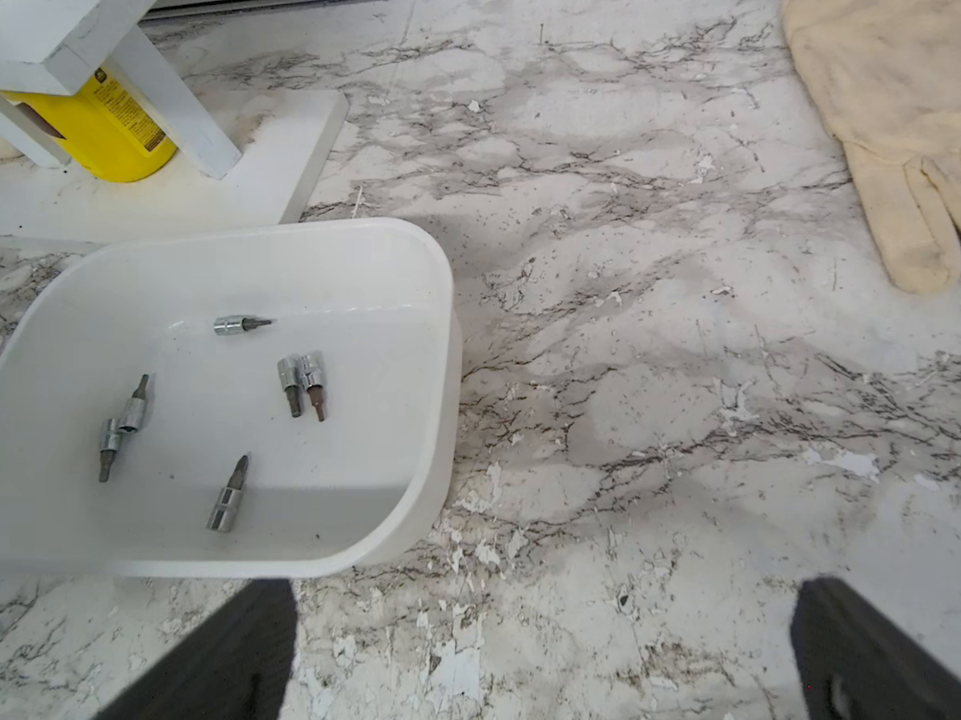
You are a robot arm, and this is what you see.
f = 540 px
so is the yellow container @ column 113, row 128 more than 100 centimetres from the fingertips in a straight line or what?
A) Yes
B) No
B

Relative to the cream glove, is the gripper on the right or the left in this photo?
A) left
B) right
A

